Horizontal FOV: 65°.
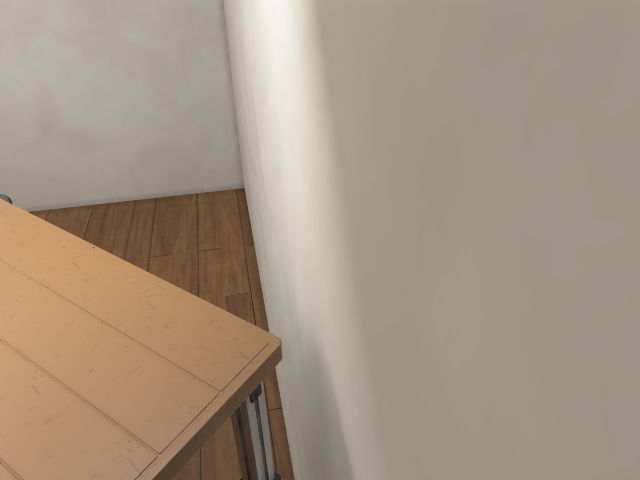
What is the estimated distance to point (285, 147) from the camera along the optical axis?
77.6 centimetres

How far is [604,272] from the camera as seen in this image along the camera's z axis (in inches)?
4.97

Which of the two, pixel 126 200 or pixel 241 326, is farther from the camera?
pixel 126 200

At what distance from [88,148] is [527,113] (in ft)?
11.447

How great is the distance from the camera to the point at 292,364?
1216mm

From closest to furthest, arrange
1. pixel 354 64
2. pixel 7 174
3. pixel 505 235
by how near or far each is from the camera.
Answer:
pixel 505 235, pixel 354 64, pixel 7 174

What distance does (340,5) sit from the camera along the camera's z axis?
1.131ft

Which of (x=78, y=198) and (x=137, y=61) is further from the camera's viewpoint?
(x=78, y=198)

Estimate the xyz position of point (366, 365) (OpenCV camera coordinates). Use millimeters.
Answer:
(38, 103, 409)

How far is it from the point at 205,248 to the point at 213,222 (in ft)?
0.931

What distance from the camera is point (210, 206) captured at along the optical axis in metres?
3.420

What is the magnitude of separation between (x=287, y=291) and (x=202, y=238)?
213.6 centimetres

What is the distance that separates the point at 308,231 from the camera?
25.35 inches

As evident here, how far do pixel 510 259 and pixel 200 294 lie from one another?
2633 mm

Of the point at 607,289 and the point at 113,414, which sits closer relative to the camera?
the point at 607,289

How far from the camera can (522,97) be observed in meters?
0.151

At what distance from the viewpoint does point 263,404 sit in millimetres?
715

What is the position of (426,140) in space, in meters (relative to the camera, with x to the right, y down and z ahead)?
(0.048, -0.045, 0.227)

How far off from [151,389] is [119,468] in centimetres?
9.6

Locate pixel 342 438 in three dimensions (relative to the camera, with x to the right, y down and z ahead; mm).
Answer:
(26, 232, 586)

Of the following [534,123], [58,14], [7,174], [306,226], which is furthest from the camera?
[7,174]

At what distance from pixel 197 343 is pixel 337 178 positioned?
32.5 centimetres

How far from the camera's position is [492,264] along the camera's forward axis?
182mm
